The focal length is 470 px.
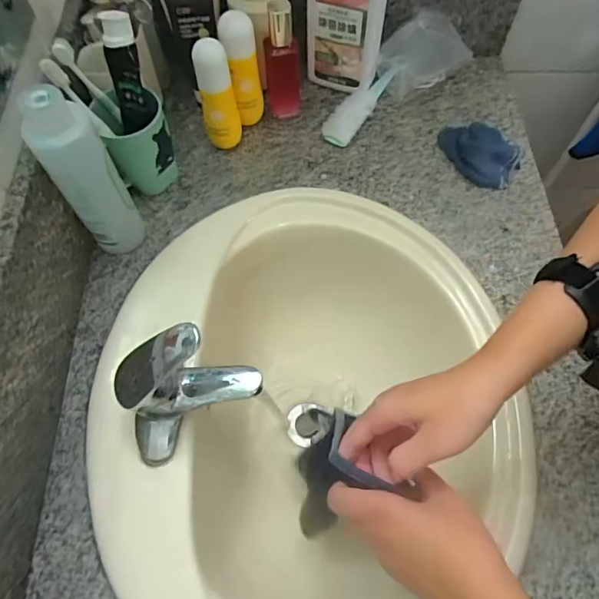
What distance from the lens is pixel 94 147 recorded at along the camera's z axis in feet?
1.52

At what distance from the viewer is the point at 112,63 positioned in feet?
1.70

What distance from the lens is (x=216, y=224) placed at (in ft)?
1.91

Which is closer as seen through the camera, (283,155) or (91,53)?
(91,53)

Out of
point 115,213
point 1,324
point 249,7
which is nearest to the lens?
point 1,324

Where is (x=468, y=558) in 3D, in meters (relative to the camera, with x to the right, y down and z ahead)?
(0.108, 0.166, 0.300)

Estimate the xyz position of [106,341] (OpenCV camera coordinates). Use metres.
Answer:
(-0.215, 0.047, 0.521)

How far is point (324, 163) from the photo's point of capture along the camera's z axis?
640mm

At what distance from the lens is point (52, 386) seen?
480 millimetres

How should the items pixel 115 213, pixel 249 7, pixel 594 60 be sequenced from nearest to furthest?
pixel 115 213
pixel 249 7
pixel 594 60

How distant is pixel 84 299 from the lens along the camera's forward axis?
553 millimetres

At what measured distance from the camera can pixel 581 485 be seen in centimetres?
46.2

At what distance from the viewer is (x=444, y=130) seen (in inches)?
25.84

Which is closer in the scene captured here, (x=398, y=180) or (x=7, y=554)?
(x=7, y=554)

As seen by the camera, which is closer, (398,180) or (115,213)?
(115,213)

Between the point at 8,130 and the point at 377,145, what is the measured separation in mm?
443

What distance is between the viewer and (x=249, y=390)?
0.45 meters

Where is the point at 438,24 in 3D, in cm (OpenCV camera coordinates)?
(19.8, -39.2, 66.6)

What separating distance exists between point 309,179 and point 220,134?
0.430 feet

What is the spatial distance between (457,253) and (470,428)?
31.3 cm

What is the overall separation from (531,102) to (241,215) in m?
0.56

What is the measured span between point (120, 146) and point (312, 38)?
0.30 metres

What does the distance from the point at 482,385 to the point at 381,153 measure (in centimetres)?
41.7
